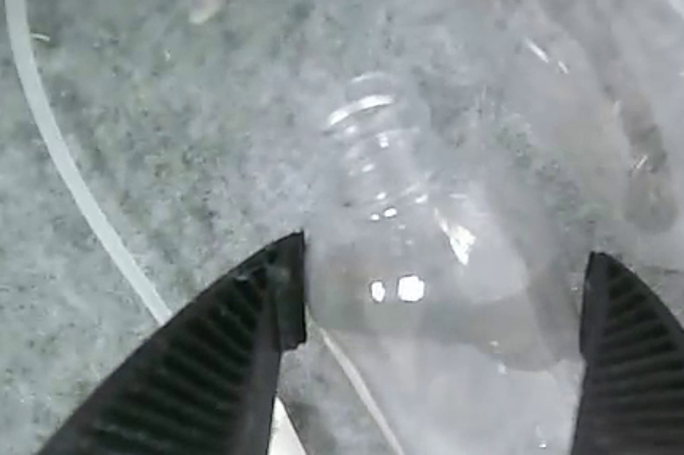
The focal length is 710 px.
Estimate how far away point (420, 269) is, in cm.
14.6
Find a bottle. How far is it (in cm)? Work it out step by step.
Position in the image: (455, 341)
Endpoints: (346, 371), (524, 258)
Size in the image = sqrt((524 - 346)^2 + (371 - 258)^2) = 211 px
Real size: about 4.6 cm
Depth = focal length * real size / size in the image = 710 * 4.6 / 211 = 15.5 cm
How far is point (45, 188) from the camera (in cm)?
14.4
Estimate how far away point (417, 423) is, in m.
0.165
